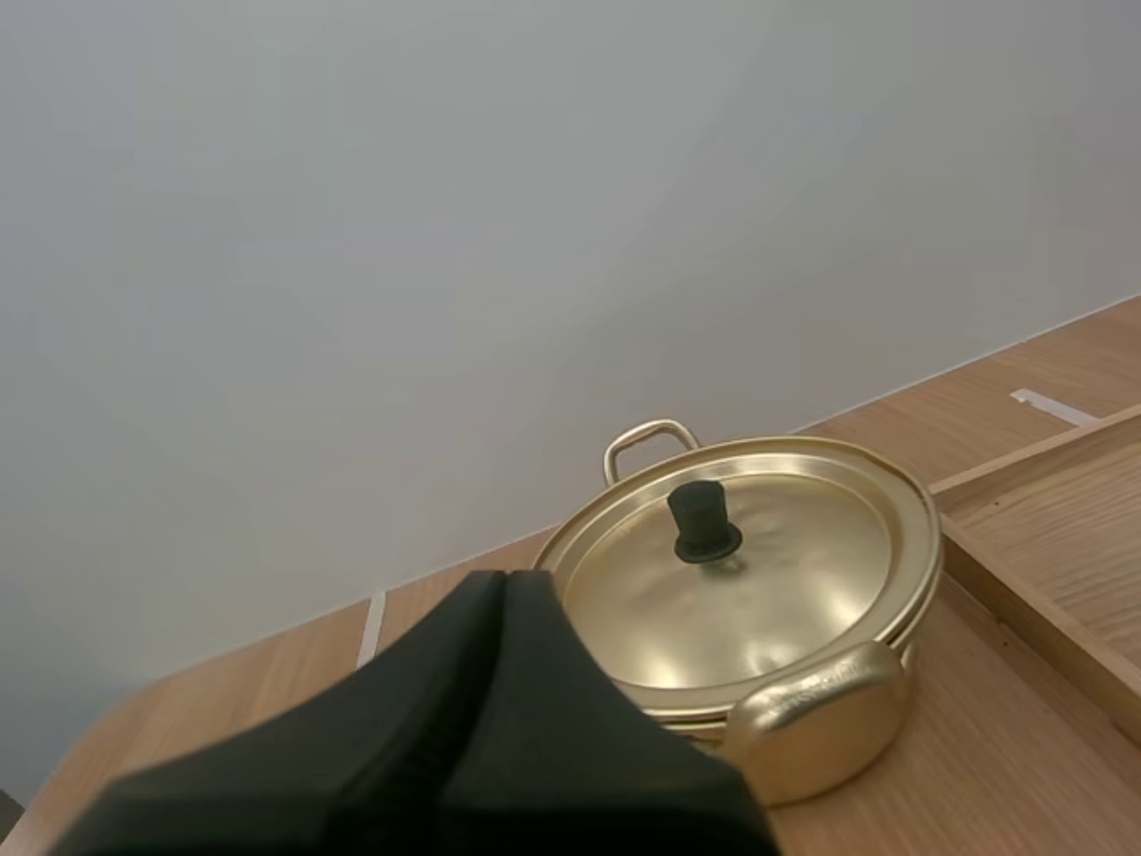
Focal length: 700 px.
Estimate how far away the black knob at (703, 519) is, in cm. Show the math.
Actual size ~ 3.3 cm
Edge pixels: (698, 479), (710, 562)
Apparent size = sqrt((710 - 698)**2 + (562 - 479)**2) = 84 px
Distance from the camera = focal length * actual size / apparent size = 700 * 3.3 / 84 = 27.5 cm
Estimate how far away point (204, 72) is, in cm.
35.8
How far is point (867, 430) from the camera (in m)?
0.465
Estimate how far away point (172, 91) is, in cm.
35.9
